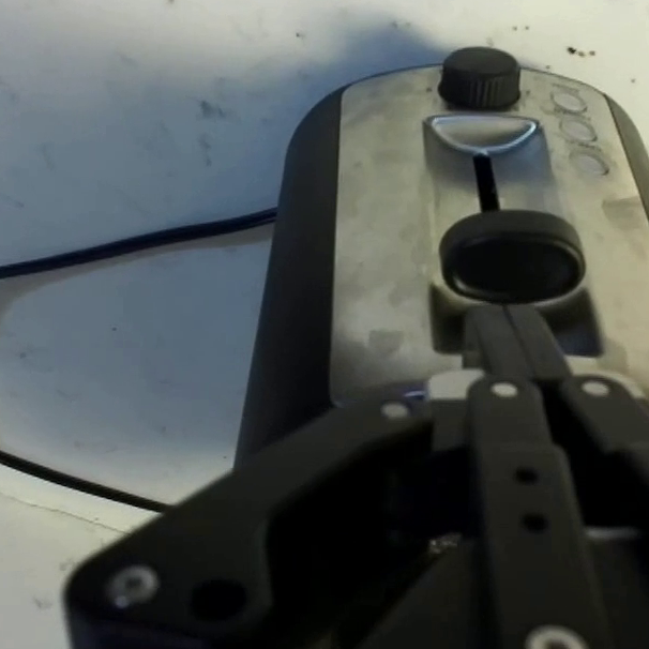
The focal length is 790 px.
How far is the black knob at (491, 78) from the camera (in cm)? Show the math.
Actual size ≈ 2.7 cm
Opposite edges: (440, 78), (519, 78)
Size in pixels = 519 - 440 = 79 px
Depth = focal length · actual size / size in pixels = 790 · 2.7 / 79 = 27.0 cm
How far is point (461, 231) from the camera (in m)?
0.20
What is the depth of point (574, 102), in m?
0.28
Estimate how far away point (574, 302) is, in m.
0.20
